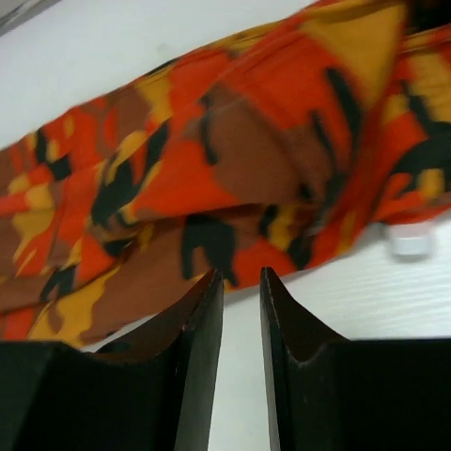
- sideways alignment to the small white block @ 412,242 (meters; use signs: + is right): 0.11
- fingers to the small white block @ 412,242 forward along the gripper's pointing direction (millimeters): 70
